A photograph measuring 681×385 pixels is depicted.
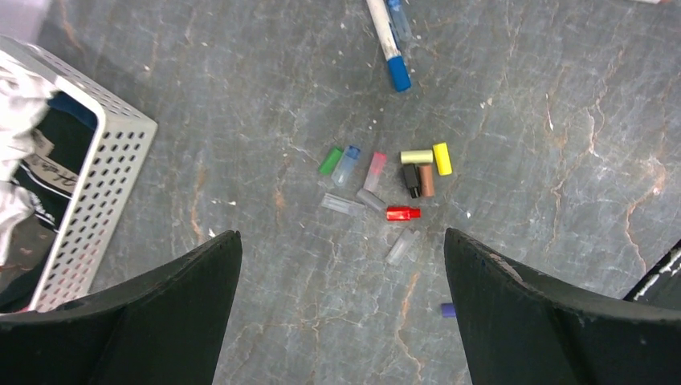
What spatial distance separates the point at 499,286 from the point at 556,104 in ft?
0.943

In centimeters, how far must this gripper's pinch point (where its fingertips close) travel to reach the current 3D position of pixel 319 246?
23.8

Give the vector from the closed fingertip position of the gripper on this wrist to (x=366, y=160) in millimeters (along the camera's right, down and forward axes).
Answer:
(23, -52, 209)

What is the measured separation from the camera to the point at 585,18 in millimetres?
301

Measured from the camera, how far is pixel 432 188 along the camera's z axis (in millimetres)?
342

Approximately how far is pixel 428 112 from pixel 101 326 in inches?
12.60

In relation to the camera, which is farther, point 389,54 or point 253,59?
point 253,59

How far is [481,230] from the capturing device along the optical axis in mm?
343

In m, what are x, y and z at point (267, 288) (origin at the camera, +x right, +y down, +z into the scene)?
(-0.091, 0.110, 0.402)

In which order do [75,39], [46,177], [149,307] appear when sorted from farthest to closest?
[75,39] → [46,177] → [149,307]

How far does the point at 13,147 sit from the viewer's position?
35.3 cm

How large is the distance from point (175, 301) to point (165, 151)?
0.366m

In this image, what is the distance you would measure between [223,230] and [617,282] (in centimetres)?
40.9

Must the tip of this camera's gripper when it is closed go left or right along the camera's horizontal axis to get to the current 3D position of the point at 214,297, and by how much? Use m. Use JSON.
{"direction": "left", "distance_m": 0.042}

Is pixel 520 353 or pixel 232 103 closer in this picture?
pixel 520 353

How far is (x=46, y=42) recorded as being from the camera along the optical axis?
42.1 cm

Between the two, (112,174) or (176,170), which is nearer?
(112,174)

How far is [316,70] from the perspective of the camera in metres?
0.356

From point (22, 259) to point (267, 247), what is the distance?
0.832ft

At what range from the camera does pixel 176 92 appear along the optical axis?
394mm

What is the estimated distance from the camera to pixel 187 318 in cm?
9.7

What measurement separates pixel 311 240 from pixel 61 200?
0.262 meters

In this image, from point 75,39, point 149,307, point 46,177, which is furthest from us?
point 75,39

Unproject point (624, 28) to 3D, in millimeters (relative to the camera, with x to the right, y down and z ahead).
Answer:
(240, -142, 296)

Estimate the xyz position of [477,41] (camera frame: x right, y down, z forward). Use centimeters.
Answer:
(12.2, -14.2, 32.1)

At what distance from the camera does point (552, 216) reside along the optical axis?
32.8 centimetres

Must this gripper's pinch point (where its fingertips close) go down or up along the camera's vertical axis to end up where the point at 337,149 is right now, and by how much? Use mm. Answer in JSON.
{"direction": "up", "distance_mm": 64}
